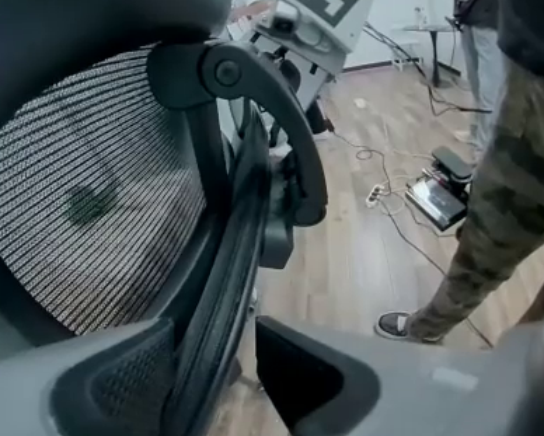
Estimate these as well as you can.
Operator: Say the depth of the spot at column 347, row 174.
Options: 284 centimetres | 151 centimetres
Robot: 151 centimetres
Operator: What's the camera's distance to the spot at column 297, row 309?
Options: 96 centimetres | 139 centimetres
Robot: 96 centimetres
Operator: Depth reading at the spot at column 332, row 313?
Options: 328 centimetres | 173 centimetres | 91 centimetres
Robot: 91 centimetres
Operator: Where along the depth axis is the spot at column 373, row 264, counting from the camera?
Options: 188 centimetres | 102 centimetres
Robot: 102 centimetres
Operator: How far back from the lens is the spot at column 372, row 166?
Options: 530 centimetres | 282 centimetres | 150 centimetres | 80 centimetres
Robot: 150 centimetres
